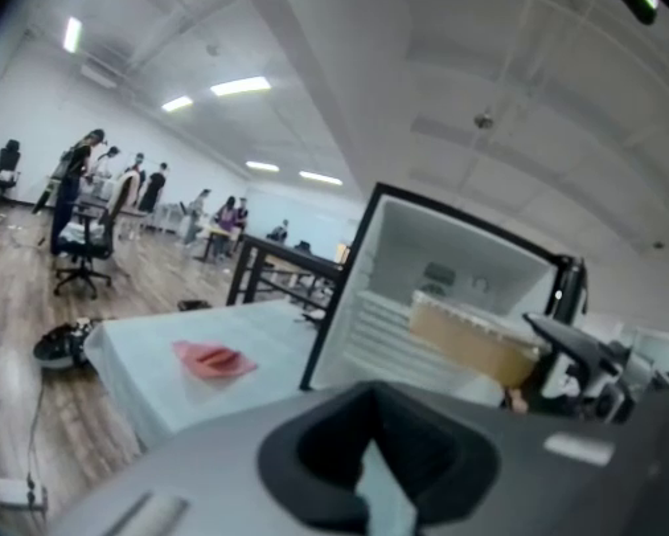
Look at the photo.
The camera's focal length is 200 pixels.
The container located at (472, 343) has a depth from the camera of 14.0 cm.
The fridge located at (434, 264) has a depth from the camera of 49.7 cm.
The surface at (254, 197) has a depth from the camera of 521.9 cm.
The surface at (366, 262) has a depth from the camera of 41.3 cm.
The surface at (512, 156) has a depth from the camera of 184.7 cm.
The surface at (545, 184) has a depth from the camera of 181.1 cm.
